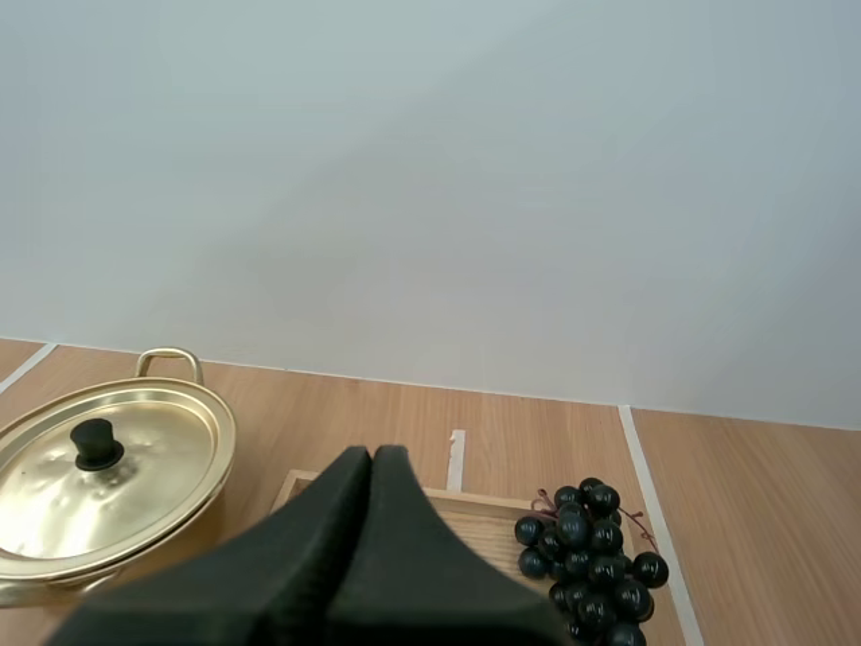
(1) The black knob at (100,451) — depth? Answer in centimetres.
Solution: 33.2 cm from the camera.
